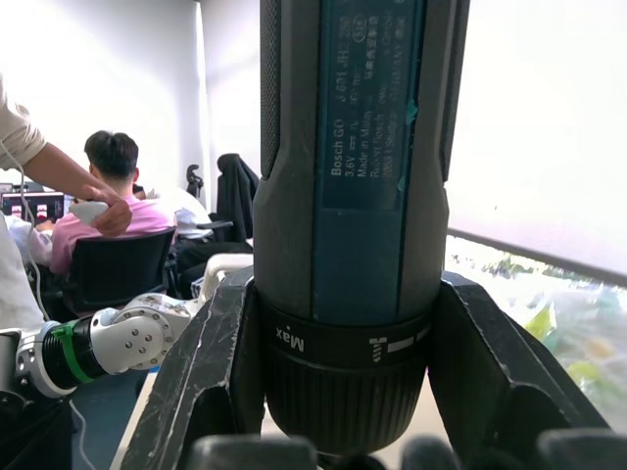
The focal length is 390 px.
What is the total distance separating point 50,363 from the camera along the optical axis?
33.8 centimetres

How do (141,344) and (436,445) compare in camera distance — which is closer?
(436,445)

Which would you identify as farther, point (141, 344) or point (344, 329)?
point (141, 344)

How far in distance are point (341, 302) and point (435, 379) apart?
0.032 m

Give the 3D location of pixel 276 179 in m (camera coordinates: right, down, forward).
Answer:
(-0.006, -0.009, 0.066)

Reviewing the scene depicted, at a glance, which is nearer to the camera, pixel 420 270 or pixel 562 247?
pixel 420 270

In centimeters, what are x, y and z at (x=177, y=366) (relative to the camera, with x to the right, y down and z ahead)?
(-2.1, 2.2, 6.1)

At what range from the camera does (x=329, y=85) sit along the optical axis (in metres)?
0.060

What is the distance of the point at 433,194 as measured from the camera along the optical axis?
67 millimetres

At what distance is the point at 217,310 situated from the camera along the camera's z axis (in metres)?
0.072

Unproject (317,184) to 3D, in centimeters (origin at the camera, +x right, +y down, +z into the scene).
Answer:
(0.1, -0.8, 6.3)

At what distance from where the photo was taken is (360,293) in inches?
2.68

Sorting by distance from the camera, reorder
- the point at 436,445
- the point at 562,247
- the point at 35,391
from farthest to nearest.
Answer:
the point at 562,247 → the point at 35,391 → the point at 436,445

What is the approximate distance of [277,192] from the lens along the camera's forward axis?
67 mm

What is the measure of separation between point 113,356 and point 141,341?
2.7 cm

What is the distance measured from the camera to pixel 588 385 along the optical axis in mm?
415

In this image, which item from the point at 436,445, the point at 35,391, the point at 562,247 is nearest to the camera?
the point at 436,445

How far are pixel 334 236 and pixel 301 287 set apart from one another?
12 millimetres

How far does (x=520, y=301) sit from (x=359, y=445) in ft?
1.984

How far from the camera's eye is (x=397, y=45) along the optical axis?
0.059 metres

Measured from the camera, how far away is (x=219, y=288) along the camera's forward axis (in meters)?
0.080

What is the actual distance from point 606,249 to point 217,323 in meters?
0.929

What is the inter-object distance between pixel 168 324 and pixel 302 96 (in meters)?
0.337
